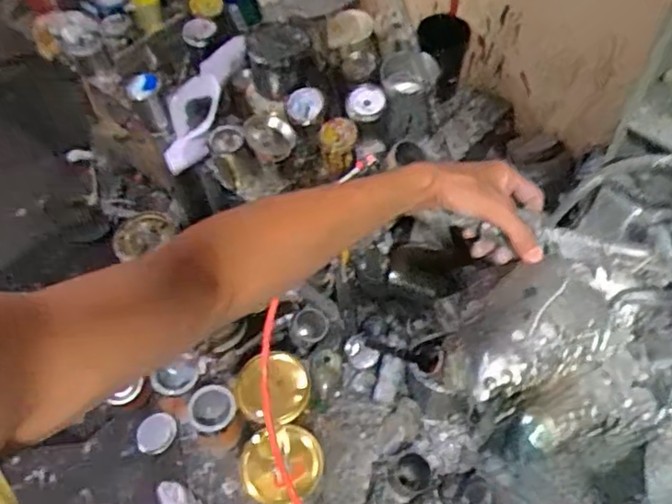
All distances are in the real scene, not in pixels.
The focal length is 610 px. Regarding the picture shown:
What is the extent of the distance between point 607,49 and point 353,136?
46.8 cm

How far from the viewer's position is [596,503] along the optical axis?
44.02 inches

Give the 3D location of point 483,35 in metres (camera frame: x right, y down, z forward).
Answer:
(0.287, -0.421, 1.178)

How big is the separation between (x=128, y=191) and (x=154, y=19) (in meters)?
0.697

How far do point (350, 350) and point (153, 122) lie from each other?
27.94 inches

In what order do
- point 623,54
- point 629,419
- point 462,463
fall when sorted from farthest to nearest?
point 462,463
point 623,54
point 629,419

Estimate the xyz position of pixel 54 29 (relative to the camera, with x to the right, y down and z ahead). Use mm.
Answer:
(-618, -489, 1334)

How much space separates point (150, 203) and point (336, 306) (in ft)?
2.592

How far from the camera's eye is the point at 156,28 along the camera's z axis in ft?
4.577

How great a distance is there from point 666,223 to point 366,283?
0.952 m

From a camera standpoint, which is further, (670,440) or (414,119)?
(414,119)

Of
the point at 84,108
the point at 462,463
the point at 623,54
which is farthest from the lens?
the point at 84,108

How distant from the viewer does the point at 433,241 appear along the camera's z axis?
4.438 ft

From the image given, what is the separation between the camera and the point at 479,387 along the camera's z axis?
1.891ft

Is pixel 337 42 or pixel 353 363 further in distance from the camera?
pixel 353 363

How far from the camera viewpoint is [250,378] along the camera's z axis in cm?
131.0

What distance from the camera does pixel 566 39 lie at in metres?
1.088

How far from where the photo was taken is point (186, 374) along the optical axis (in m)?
1.520

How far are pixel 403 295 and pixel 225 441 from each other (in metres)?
0.549

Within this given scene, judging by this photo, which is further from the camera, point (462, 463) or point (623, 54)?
point (462, 463)

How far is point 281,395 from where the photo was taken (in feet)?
4.345

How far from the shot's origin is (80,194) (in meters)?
2.022

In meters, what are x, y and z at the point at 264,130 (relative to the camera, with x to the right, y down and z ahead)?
(-0.138, -0.235, 1.171)
